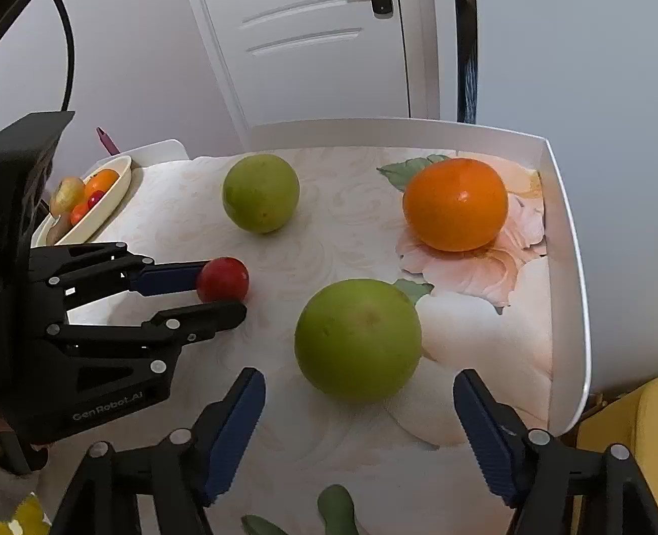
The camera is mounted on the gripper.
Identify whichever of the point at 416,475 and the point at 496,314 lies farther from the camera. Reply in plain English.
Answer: Probably the point at 496,314.
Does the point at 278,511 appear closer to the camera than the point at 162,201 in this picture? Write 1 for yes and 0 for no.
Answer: 1
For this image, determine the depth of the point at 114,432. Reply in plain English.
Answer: Its depth is about 136 mm.
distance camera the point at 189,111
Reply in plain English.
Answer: 1054 mm or so.
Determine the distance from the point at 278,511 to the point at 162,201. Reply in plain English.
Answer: About 303 mm, straight-line.
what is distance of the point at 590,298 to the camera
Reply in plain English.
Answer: Estimated at 356 mm.
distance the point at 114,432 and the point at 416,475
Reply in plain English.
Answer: The distance is about 175 mm.
